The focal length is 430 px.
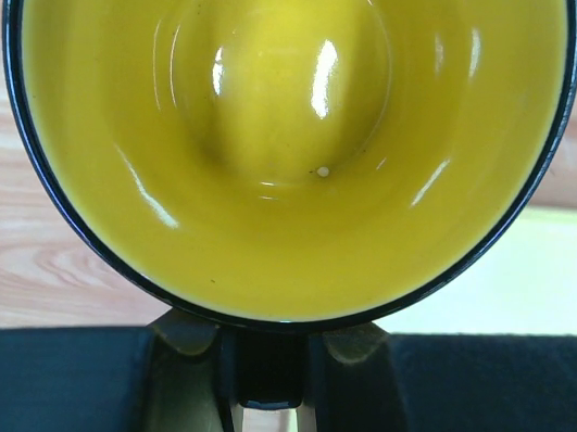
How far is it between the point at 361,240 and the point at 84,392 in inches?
2.93

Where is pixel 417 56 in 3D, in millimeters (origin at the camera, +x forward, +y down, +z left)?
(116, -44, -35)

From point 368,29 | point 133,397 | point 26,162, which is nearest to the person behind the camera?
point 133,397

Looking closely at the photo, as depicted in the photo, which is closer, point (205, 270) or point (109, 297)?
point (205, 270)

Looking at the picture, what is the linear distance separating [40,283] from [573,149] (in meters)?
0.319

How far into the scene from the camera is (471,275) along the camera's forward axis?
243 mm

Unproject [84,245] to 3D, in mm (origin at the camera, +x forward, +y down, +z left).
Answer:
(249, 18, 122)

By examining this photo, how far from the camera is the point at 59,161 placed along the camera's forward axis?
74mm

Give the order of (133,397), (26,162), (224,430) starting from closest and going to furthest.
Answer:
1. (133,397)
2. (224,430)
3. (26,162)

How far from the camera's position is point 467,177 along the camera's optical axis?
0.092 meters

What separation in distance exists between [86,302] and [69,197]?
0.204 metres

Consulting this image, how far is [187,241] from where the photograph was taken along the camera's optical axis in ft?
0.300

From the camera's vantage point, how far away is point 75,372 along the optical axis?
3.2cm

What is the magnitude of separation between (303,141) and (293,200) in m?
0.023

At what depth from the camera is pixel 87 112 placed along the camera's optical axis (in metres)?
0.086

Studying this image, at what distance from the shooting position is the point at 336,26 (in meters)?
0.133

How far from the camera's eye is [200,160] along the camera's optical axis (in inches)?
5.02

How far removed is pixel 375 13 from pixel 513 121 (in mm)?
62

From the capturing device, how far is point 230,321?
0.085 metres

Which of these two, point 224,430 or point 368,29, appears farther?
point 368,29

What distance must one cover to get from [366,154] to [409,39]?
0.116ft

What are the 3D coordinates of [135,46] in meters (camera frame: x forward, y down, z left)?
(0.105, -0.043, 0.039)

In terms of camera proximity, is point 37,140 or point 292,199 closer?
point 37,140
